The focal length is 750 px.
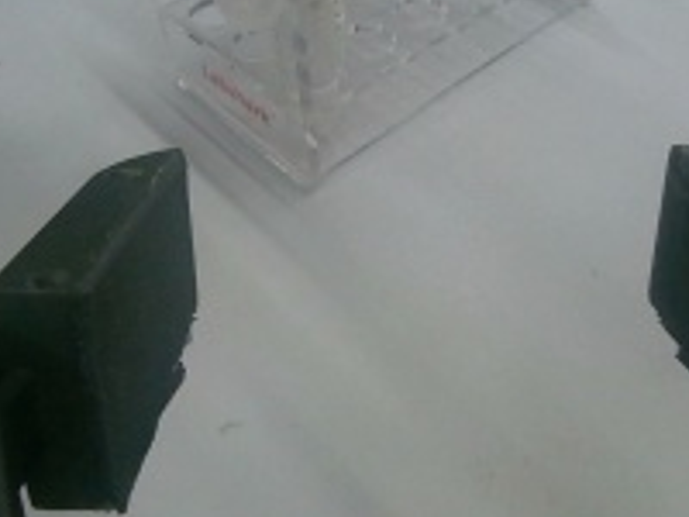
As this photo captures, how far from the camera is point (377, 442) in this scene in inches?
7.61

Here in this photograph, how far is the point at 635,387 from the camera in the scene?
19.8 cm

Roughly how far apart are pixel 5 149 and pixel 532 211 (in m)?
0.18

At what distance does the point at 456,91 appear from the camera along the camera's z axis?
0.884 feet

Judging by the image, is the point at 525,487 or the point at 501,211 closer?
the point at 525,487

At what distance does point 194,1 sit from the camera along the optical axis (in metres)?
0.25

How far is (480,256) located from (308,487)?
0.277ft

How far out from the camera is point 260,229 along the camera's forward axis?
0.24m

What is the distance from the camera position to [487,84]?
272mm

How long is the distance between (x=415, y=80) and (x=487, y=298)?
0.291ft

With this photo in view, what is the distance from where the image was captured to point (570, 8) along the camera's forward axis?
296 millimetres

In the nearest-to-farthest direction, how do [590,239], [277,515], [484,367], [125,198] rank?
[125,198] → [277,515] → [484,367] → [590,239]

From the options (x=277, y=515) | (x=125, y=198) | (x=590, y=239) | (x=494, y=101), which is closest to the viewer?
(x=125, y=198)

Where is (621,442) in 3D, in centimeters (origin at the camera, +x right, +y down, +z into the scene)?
(7.0, 4.6, 19.0)

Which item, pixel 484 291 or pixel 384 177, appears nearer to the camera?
pixel 484 291

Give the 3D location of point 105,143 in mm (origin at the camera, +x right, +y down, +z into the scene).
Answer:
(-84, -41, 263)

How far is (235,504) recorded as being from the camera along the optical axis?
0.610 ft

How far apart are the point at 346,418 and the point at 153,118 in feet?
0.45

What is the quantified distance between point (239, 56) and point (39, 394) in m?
0.17

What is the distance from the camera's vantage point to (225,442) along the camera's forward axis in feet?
0.64

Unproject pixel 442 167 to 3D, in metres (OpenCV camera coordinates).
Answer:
(0.033, -0.031, 0.248)

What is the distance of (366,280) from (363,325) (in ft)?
0.05

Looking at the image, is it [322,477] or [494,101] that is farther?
[494,101]
